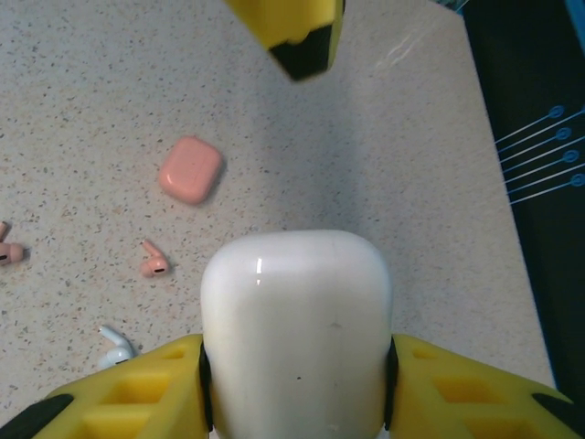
**Question:** Tell me how wide the pink case seen at (187,174) is.
**Answer:** Somewhere near 0.04 m.

**Question:** Determine the distance from the white earbud seen at (122,352) to the pink case seen at (187,174).
**Answer:** My estimate is 0.15 m.

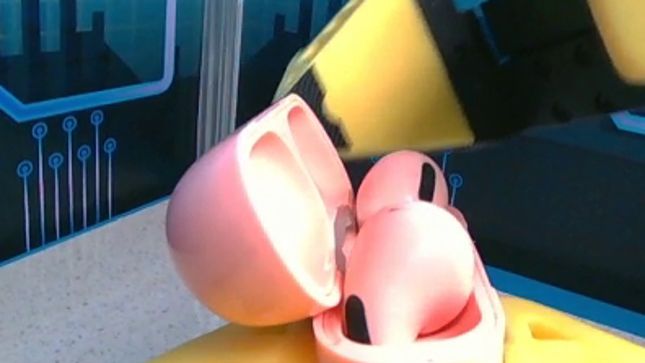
**Question:** Tell me how wide the lid seen at (261,210) is.
**Answer:** Somewhere near 0.02 m.

